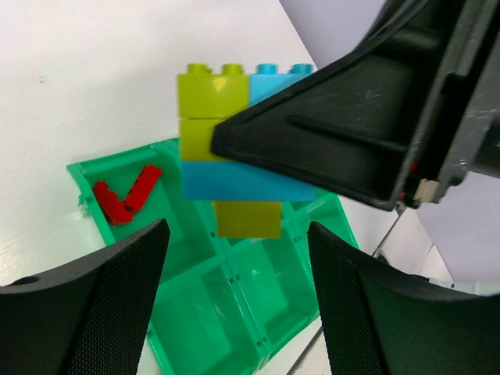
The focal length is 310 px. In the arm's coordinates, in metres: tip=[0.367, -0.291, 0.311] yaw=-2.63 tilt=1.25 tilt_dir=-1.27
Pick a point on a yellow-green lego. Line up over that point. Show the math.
Yellow-green lego: pixel (208, 95)
Going straight down, the gripper lands at: (236, 225)
Offset right in the image ≈ -0.028 m
Offset up in the image ≈ 0.051 m
Image right, in the arm's axes = (cos(yaw), sin(yaw)) = (cos(-2.63), sin(-2.63)) = (-0.872, -0.490)
Image up, in the arm's axes = (-sin(yaw), cos(yaw)) = (0.490, -0.872)
Move = offset right × image right + offset up × image up = -0.028 × (-0.872, -0.490) + 0.051 × (0.490, -0.872) = (0.049, -0.031) m
Target = tip + move = (0.367, -0.291) + (0.049, -0.031) = (0.416, -0.322) m
Length of the move = √(0.049² + (-0.031)²) = 0.058 m
Already lined up (within 0.02 m)? 0.058 ≥ 0.02, so no
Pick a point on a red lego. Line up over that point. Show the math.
Red lego: pixel (141, 189)
Going straight down, the gripper lands at: (236, 225)
Offset right in the image ≈ 0.007 m (as if seen from straight overhead; perspective puts the point's pixel left of the landing spot)
Offset up in the image ≈ 0.089 m
Image right, in the arm's axes = (cos(yaw), sin(yaw)) = (cos(-2.63), sin(-2.63)) = (-0.872, -0.490)
Image up, in the arm's axes = (-sin(yaw), cos(yaw)) = (0.490, -0.872)
Move = offset right × image right + offset up × image up = 0.007 × (-0.872, -0.490) + 0.089 × (0.490, -0.872) = (0.038, -0.081) m
Target = tip + move = (0.367, -0.291) + (0.038, -0.081) = (0.405, -0.372) m
Length of the move = √(0.038² + (-0.081)²) = 0.089 m
Already lined up (within 0.02 m)? 0.089 ≥ 0.02, so no
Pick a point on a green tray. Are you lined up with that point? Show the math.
Green tray: pixel (235, 297)
Going straight down, the gripper lands at: (236, 225)
Offset right in the image ≈ 0.128 m
Offset up in the image ≈ -0.042 m
Image right, in the arm's axes = (cos(yaw), sin(yaw)) = (cos(-2.63), sin(-2.63)) = (-0.872, -0.490)
Image up, in the arm's axes = (-sin(yaw), cos(yaw)) = (0.490, -0.872)
Move = offset right × image right + offset up × image up = 0.128 × (-0.872, -0.490) + (-0.042) × (0.490, -0.872) = (-0.132, -0.026) m
Target = tip + move = (0.367, -0.291) + (-0.132, -0.026) = (0.235, -0.317) m
Length of the move = √((-0.132)² + (-0.026)²) = 0.135 m
Lined up (within 0.02 m)? 0.135 ≥ 0.02, so no
